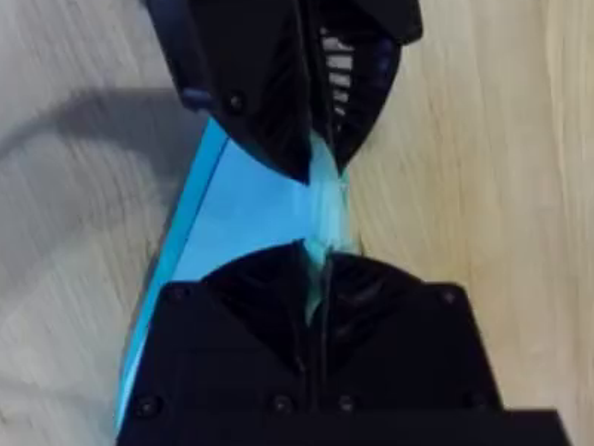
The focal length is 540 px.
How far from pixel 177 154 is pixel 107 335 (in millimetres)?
103

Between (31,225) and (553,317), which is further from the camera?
(553,317)

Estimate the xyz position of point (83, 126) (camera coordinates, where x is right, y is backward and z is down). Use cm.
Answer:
(-10.4, -26.6, -4.7)

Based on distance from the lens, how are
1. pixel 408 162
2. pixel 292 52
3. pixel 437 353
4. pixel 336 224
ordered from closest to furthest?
pixel 437 353
pixel 292 52
pixel 336 224
pixel 408 162

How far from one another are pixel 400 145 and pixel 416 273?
80 millimetres

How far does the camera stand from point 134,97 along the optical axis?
0.268m

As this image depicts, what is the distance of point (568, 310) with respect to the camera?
1.212 feet

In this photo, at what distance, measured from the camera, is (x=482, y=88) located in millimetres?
315

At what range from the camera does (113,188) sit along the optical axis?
27.5cm

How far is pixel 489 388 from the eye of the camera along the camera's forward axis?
0.123 m

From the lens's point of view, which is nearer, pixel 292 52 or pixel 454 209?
pixel 292 52

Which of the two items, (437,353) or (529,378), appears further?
(529,378)

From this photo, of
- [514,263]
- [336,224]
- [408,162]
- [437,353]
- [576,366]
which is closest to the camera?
[437,353]

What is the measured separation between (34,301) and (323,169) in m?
0.170

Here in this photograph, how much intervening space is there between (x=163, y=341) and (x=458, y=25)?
0.826 feet

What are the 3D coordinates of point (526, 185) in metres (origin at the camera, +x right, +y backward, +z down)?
(0.144, -0.338, -0.023)

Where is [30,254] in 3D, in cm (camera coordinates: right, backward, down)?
(-13.2, -27.3, 1.5)

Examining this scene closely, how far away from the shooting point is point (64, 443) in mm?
299

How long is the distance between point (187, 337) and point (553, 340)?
0.318 meters

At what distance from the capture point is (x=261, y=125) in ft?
0.596

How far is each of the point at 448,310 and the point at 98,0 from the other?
0.216 m

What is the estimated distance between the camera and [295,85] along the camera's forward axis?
0.190 meters

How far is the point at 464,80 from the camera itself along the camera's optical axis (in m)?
0.311
